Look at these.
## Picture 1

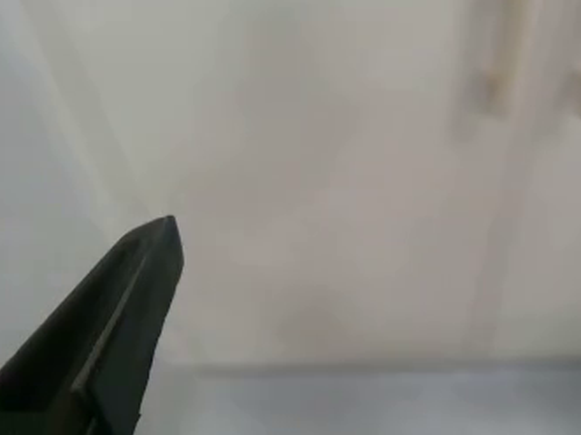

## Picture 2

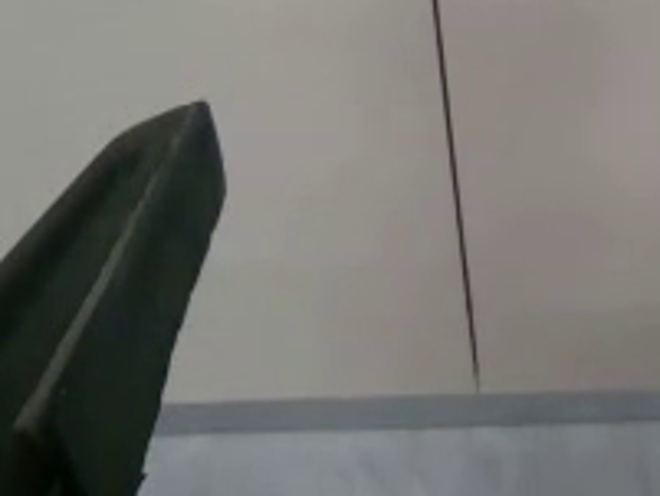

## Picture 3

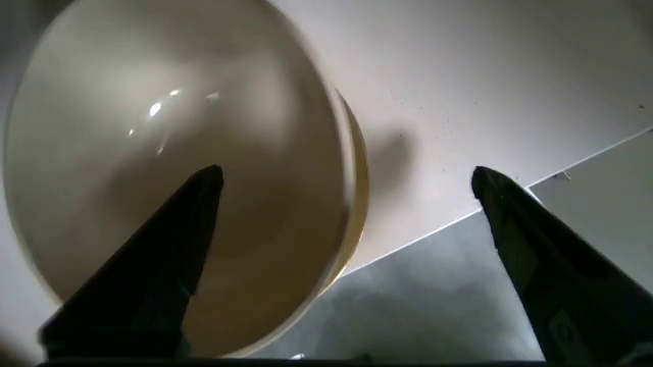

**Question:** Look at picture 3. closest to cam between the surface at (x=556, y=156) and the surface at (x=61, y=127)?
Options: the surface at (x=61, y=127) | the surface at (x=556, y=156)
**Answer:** the surface at (x=556, y=156)

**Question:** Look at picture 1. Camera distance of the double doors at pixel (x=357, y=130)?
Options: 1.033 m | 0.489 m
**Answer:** 0.489 m

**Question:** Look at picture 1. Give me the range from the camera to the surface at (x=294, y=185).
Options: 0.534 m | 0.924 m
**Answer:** 0.534 m

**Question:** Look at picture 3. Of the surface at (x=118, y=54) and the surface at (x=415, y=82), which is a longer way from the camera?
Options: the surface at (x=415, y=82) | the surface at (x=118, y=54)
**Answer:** the surface at (x=118, y=54)

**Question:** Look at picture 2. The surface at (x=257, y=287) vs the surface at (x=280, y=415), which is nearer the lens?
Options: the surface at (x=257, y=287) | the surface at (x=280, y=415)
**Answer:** the surface at (x=257, y=287)

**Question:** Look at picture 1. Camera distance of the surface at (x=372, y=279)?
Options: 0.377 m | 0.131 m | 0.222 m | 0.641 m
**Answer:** 0.641 m

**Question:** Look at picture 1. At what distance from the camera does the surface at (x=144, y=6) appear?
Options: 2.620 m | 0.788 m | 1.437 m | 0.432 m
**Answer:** 0.432 m

